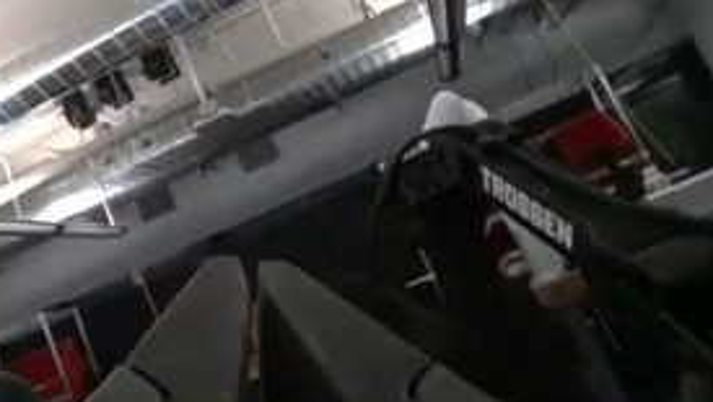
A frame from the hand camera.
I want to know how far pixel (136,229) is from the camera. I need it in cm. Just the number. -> 532.1
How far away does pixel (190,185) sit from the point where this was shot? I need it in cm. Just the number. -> 537.6
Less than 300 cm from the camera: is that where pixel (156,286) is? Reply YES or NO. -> NO
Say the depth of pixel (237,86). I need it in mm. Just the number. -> 5162
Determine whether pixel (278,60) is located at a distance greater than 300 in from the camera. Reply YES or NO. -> NO
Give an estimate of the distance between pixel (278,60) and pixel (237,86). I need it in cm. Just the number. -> 30.2
